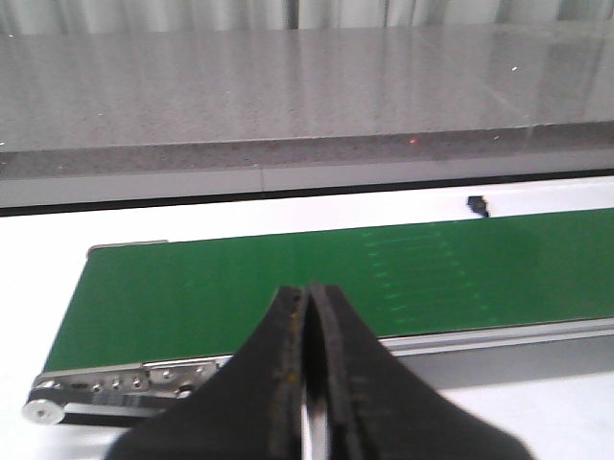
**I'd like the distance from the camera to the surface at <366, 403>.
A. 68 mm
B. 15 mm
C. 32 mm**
A. 68 mm

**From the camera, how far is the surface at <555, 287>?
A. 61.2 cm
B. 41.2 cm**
B. 41.2 cm

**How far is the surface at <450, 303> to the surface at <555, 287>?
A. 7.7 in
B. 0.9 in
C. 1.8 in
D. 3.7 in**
D. 3.7 in

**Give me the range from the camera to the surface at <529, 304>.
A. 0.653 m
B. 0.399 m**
B. 0.399 m

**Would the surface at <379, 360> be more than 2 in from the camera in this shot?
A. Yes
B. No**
A. Yes

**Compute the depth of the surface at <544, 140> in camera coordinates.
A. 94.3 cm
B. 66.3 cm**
B. 66.3 cm

